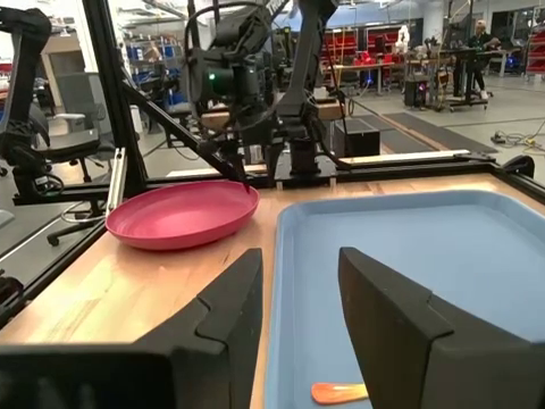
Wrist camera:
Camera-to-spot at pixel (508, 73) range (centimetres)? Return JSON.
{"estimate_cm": 513.6}

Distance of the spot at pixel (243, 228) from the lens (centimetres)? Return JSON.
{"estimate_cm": 56.2}

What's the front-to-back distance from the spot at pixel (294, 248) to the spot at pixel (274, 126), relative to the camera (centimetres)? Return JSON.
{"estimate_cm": 10.2}

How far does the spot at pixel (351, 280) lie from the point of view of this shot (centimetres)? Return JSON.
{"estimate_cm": 9.5}

